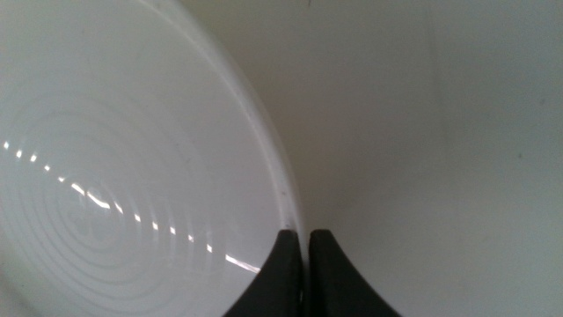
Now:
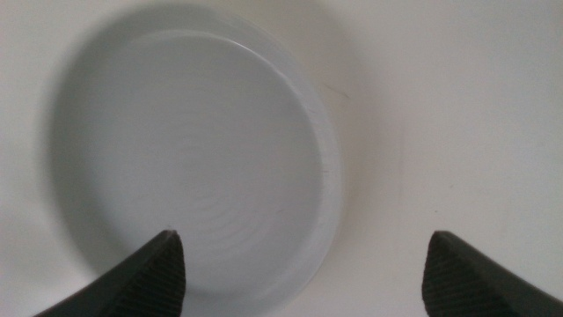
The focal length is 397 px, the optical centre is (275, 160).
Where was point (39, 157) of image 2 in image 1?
out of view
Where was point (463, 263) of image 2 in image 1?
on the gripper
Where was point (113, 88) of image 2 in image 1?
out of view
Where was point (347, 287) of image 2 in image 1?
hidden
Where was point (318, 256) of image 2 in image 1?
hidden
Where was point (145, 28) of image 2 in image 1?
out of view
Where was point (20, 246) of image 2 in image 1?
out of view
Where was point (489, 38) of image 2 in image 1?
out of view
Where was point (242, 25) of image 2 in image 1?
out of view
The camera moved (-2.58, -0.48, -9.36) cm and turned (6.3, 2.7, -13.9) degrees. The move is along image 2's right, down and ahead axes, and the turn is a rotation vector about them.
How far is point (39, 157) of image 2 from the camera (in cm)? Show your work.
In image 1: out of view, so can't triangulate
Depth by eye ≈ 24.5 cm
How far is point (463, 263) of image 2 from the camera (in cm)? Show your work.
In image 1: it moves with the camera, so can't triangulate
Depth by eye ≈ 9.5 cm
